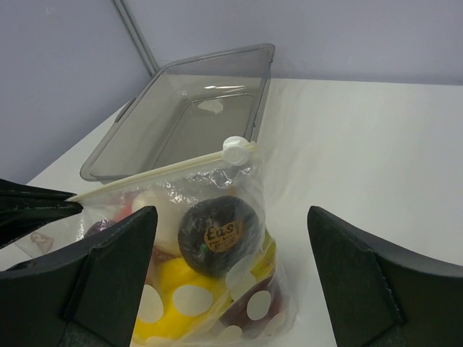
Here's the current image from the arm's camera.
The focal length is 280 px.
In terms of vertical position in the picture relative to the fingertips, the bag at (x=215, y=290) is further down.
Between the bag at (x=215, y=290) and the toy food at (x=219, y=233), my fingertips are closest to the toy food.
